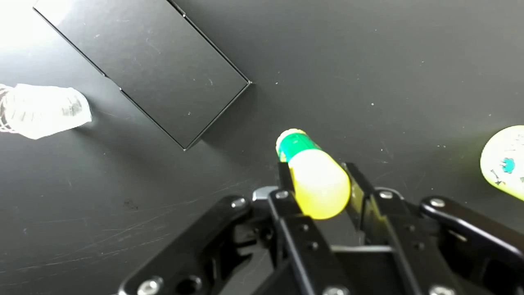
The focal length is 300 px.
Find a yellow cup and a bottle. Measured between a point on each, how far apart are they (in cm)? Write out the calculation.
Yellow cup: pixel (505, 159), depth ≈ 33.9 cm
Bottle: pixel (49, 111), depth ≈ 32.3 cm
Difference across the image ≈ 50.6 cm
Depth difference = 33.9 − 32.3 = 1.6 cm
Distance = √(difference across the image² + depth difference²) = √(50.6² + 1.6²) = 50.6 cm
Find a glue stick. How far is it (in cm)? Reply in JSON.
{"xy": [319, 184], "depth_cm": 15.3}
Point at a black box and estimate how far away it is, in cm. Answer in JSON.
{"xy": [163, 65], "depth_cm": 29.5}
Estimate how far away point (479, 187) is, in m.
0.39
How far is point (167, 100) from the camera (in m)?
0.30
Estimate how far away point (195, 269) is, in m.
0.09
